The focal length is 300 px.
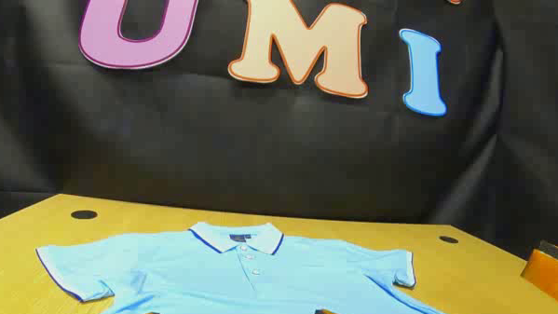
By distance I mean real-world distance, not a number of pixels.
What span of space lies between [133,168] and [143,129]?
10.1cm

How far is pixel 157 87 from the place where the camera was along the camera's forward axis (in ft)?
1.94

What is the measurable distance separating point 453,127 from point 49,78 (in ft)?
3.44

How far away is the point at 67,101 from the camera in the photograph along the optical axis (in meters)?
0.54

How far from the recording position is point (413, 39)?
0.71 metres

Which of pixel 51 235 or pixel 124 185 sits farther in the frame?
pixel 124 185

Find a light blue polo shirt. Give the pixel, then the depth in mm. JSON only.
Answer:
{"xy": [242, 297], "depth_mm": 292}

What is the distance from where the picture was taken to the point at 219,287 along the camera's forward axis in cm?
30.8

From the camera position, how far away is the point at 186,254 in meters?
0.39

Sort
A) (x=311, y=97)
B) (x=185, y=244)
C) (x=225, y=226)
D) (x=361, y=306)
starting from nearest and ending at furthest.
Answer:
(x=361, y=306) → (x=185, y=244) → (x=225, y=226) → (x=311, y=97)

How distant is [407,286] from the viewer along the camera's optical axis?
1.163 feet

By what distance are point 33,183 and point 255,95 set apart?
0.57 meters

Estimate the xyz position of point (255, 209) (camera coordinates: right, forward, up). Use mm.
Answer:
(-53, 671, -135)

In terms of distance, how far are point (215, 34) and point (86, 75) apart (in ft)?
1.01

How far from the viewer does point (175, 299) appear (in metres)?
0.26

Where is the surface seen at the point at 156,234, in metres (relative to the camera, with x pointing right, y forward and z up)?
(-0.200, 0.440, -0.141)

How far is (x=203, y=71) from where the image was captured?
608mm

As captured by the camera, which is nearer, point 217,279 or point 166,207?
point 217,279
